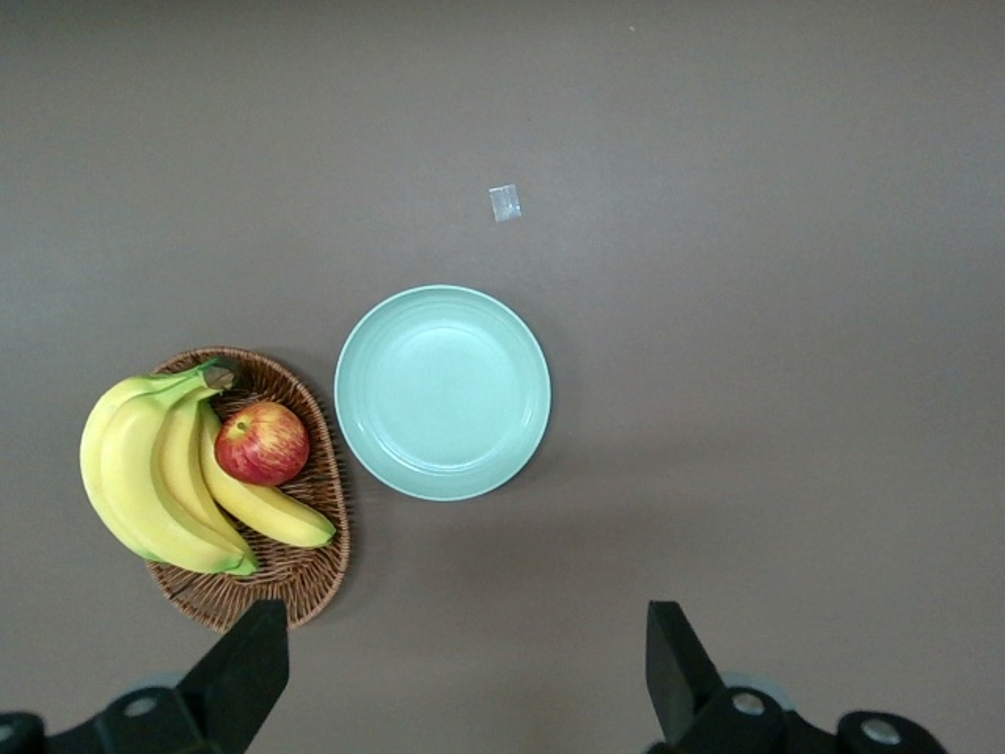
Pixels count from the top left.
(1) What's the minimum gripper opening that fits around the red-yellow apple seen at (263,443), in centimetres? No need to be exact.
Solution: 8
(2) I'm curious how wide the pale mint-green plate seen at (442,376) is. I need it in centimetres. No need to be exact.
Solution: 20
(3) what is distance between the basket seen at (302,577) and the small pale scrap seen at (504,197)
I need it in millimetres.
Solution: 411
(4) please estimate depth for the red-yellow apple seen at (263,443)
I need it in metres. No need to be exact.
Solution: 0.52
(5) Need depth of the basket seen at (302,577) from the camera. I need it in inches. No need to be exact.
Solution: 23
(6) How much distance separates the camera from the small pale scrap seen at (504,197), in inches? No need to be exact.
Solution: 22
